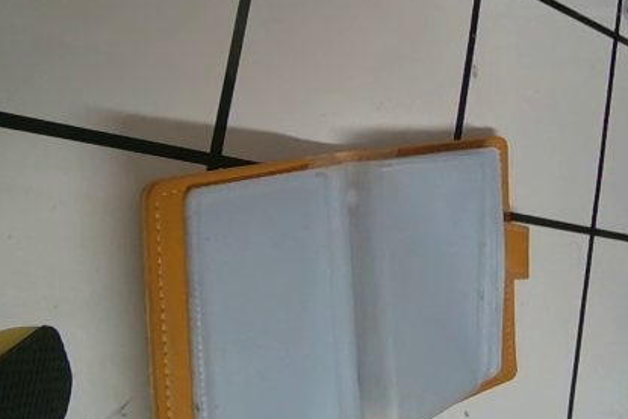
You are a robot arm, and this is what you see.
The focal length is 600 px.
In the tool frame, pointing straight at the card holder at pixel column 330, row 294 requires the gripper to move down.
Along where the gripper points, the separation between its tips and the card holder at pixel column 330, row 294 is 3.4 inches.
